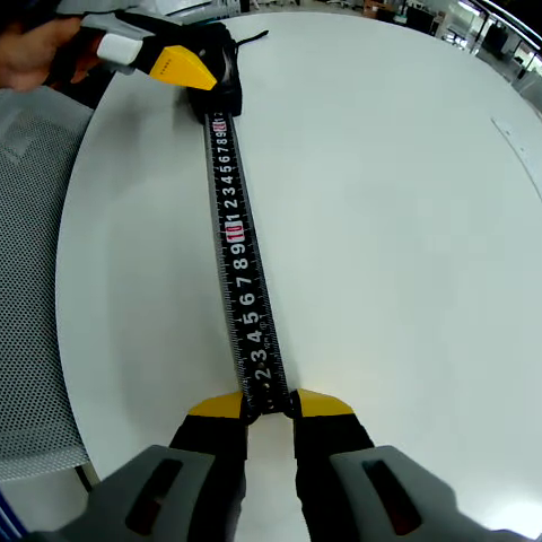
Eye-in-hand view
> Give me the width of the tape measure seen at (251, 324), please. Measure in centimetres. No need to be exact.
~2 cm
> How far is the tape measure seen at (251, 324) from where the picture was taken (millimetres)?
~119 mm
